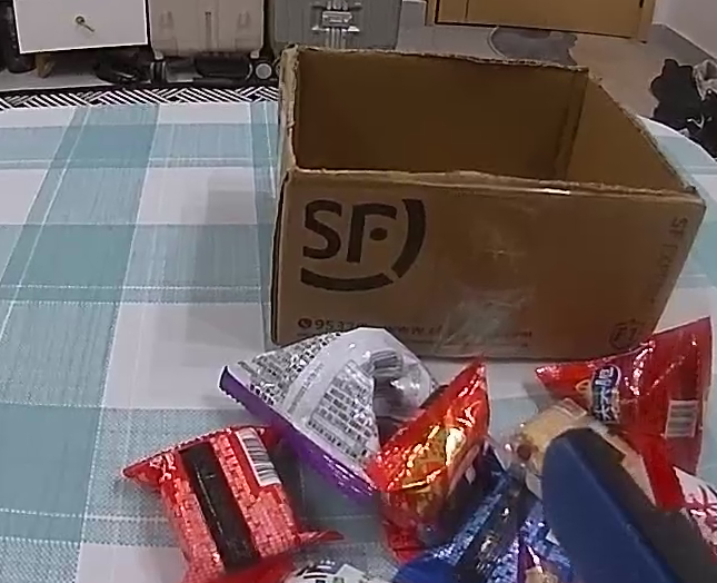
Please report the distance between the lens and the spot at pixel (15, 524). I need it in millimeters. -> About 248mm.
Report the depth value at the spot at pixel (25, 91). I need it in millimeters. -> The camera is 1600mm from the spot at pixel (25, 91).
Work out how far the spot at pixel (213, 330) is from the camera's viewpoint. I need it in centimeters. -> 35.7cm from the camera.
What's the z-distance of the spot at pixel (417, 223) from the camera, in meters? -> Looks like 0.300m.
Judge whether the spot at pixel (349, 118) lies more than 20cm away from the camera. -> yes
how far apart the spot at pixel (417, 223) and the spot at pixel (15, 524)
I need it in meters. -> 0.217m
